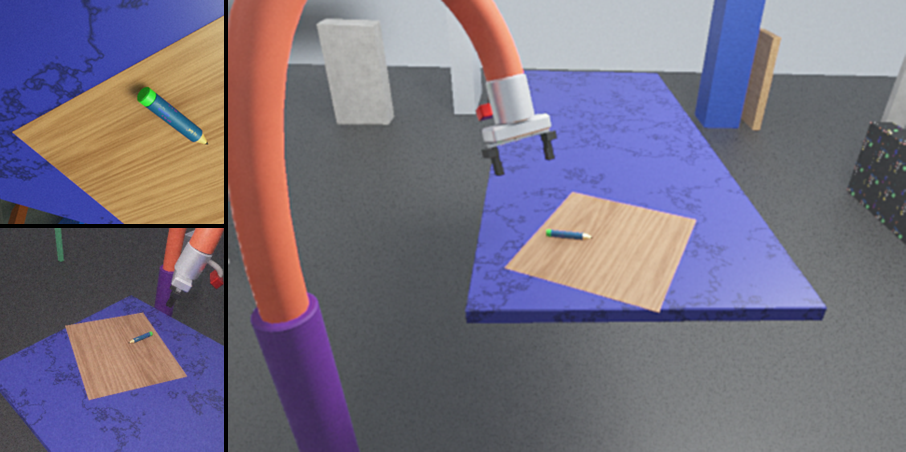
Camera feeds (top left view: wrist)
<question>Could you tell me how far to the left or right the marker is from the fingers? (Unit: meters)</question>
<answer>0.039 right</answer>
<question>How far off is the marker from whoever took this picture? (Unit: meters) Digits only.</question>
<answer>0.242</answer>
